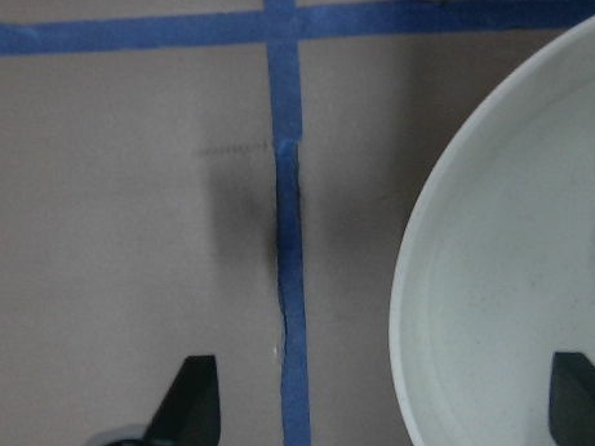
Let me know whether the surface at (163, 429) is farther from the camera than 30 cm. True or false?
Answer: false
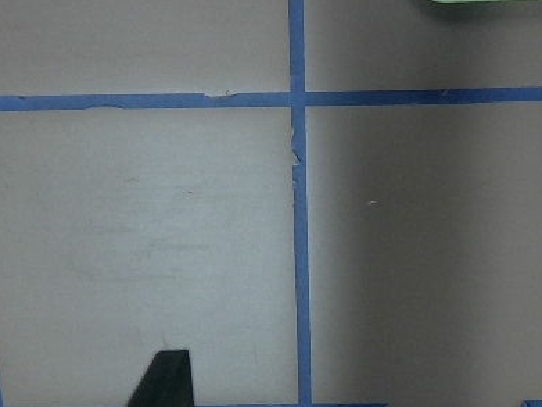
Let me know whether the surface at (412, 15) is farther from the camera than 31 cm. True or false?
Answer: true
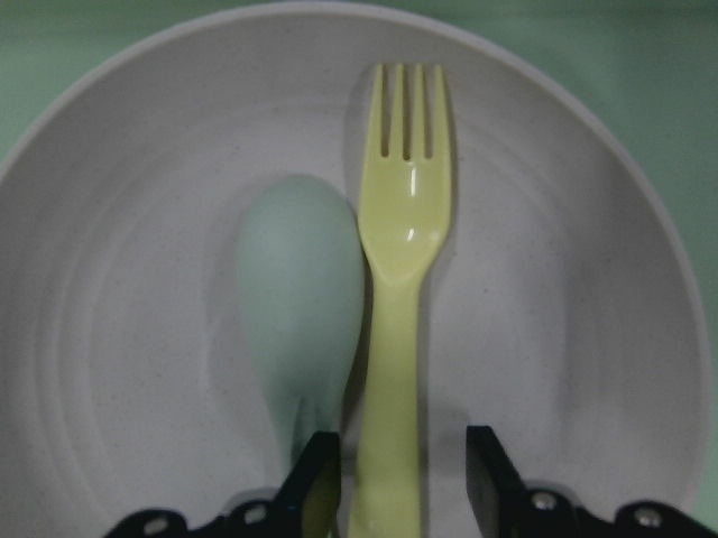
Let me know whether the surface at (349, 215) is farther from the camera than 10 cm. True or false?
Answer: true
